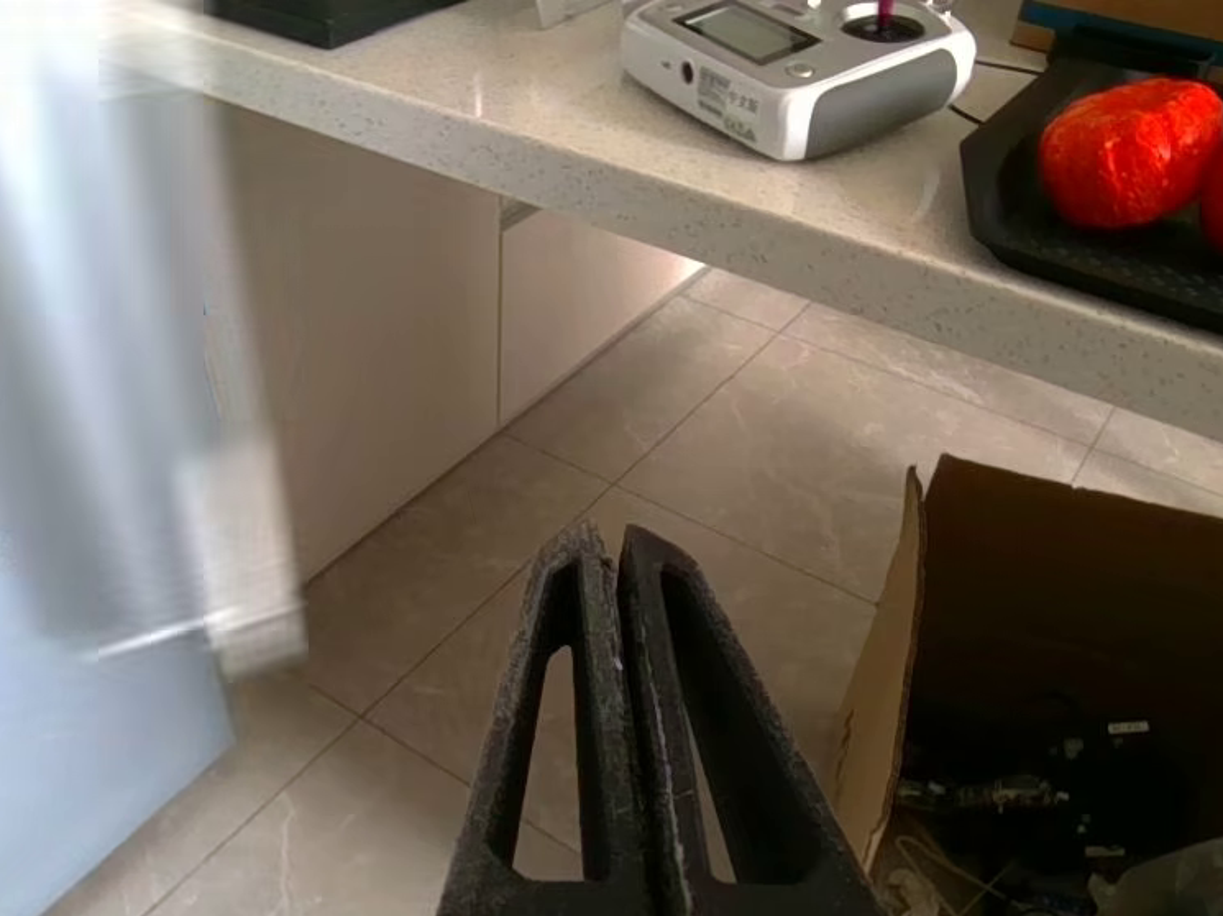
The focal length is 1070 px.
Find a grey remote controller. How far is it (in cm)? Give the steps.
Location: (800, 58)
Edges: (636, 82), (967, 82)
Apparent size = 967 - 636 = 331 px
True size ≈ 19.3 cm
Depth = focal length · true size / apparent size = 1070 · 19.3 / 331 = 62.4 cm
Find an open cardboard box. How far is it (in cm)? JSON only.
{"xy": [1125, 787], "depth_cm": 120.5}
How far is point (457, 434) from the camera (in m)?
1.596
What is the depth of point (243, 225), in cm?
108.8
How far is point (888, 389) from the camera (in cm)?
196.8
